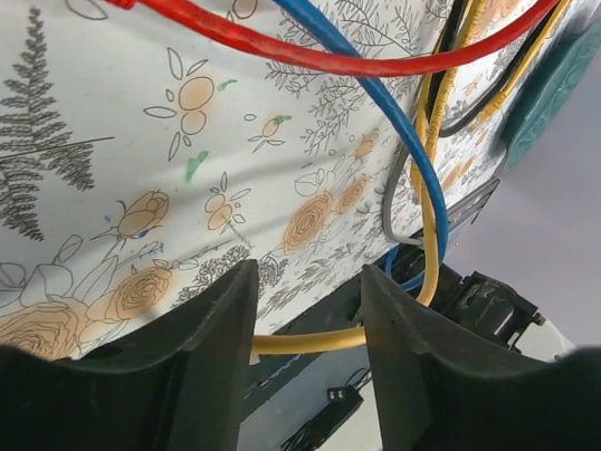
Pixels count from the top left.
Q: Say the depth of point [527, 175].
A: 0.669 meters.
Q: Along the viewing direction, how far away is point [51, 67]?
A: 0.096 meters.
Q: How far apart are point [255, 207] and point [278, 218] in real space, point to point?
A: 0.025 meters.
